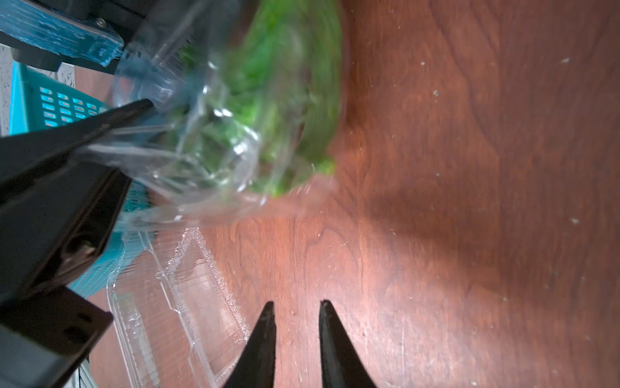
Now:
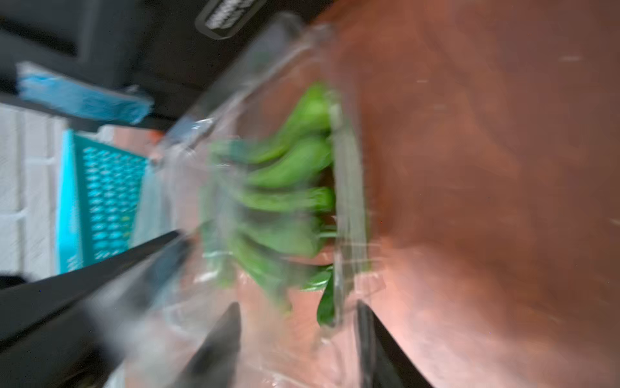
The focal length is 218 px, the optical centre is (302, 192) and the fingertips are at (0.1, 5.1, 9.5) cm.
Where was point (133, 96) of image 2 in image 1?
[101, 32]
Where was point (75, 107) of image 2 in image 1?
[29, 33]
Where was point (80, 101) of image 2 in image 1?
[34, 26]
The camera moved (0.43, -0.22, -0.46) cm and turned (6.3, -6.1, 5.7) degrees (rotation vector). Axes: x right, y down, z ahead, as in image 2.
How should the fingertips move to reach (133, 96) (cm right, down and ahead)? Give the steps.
Same point in image 1: (101, 32)
Lens distortion: small
Without the rotation = (101, 32) rotated by (-6.3, 6.1, -5.7) degrees = (139, 94)
Disparity in x = 139 − 133 = 6 px, too small to triangulate
Depth by eye ≈ 17.0 cm
Right of the camera ≈ -13.2 cm
Down from the camera ≈ -6.9 cm
From the fingertips = (right, down, depth) − fingertips = (-13.2, -6.9, 17.0) − (0.1, 5.1, 9.5) = (-13.3, -12.0, 7.5) cm
Between the fingers? no
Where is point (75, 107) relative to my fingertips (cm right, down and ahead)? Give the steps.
Same point in image 1: (29, 33)
Lens distortion: small
Without the rotation = (29, 33) rotated by (-6.3, 6.1, -5.7) degrees = (84, 104)
Disparity in x = 84 − 75 = 9 px, too small to triangulate
Depth by eye ≈ 16.5 cm
Right of the camera ≈ -17.3 cm
Down from the camera ≈ -6.0 cm
From the fingertips = (right, down, depth) − fingertips = (-17.3, -6.0, 16.5) − (0.1, 5.1, 9.5) = (-17.4, -11.1, 7.0) cm
Between the fingers? no
